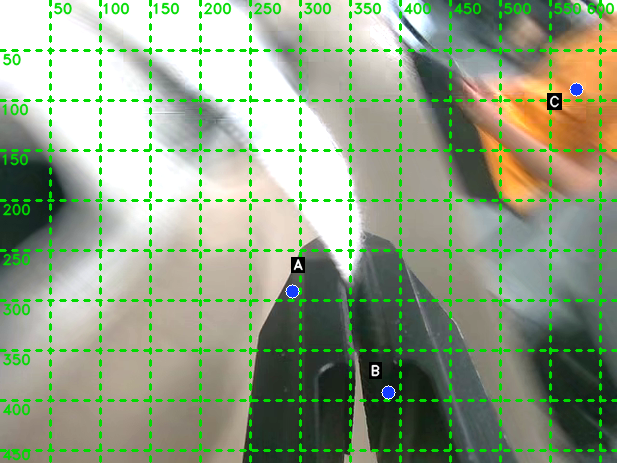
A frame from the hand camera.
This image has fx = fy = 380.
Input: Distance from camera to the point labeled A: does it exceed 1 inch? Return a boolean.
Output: true
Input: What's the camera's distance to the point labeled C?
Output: 34 inches
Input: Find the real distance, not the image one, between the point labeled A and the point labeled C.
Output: 41 inches
